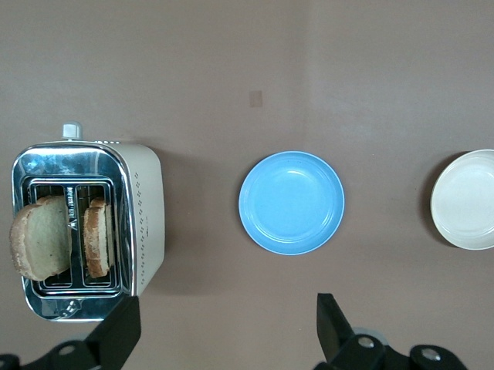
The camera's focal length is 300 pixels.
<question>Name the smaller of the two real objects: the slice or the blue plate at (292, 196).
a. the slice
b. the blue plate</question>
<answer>a.</answer>
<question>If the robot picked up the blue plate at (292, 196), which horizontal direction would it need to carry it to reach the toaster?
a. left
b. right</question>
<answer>a.</answer>
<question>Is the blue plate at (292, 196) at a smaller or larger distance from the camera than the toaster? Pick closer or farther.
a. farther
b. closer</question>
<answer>a.</answer>
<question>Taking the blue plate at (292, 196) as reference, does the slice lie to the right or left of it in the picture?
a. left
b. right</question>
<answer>a.</answer>
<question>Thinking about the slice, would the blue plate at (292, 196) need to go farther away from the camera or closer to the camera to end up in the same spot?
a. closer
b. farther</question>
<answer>a.</answer>
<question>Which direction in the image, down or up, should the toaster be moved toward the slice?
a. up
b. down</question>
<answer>b.</answer>
